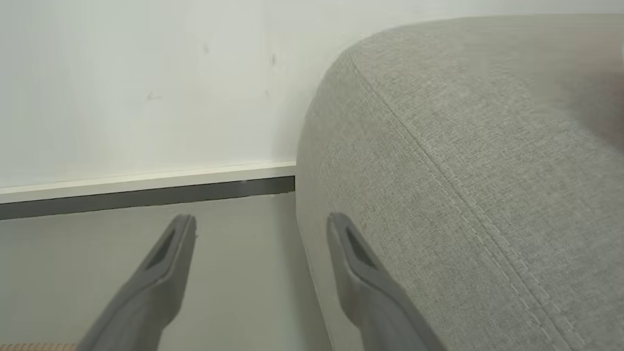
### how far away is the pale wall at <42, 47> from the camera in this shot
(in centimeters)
Approx. 38.4 cm.

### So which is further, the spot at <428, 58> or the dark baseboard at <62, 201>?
The dark baseboard at <62, 201>.

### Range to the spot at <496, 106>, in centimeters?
Approx. 20.4 cm.

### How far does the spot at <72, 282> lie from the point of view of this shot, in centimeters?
Approx. 43.8 cm.

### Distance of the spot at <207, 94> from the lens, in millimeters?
Approx. 466 mm.

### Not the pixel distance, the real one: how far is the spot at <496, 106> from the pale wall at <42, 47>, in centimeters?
Approx. 48.5 cm.

